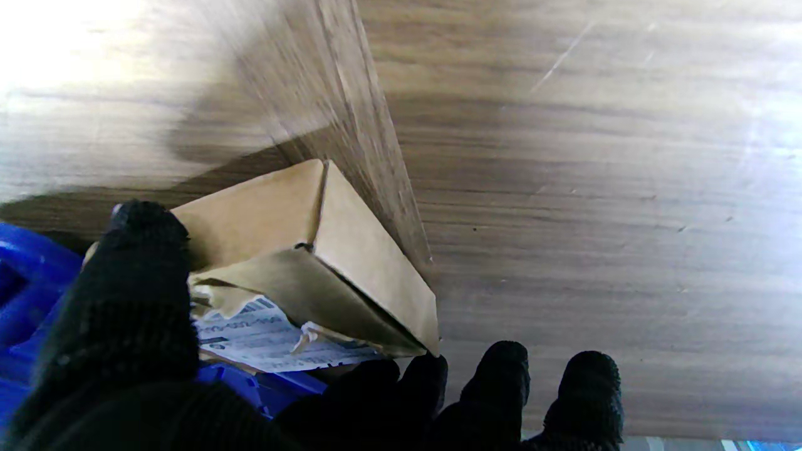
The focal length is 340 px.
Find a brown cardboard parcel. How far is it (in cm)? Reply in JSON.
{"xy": [291, 242], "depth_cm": 7.9}
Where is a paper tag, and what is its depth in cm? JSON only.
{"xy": [252, 339], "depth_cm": 12.0}
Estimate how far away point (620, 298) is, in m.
0.166
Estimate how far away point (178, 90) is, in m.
0.095
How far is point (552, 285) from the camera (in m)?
0.161
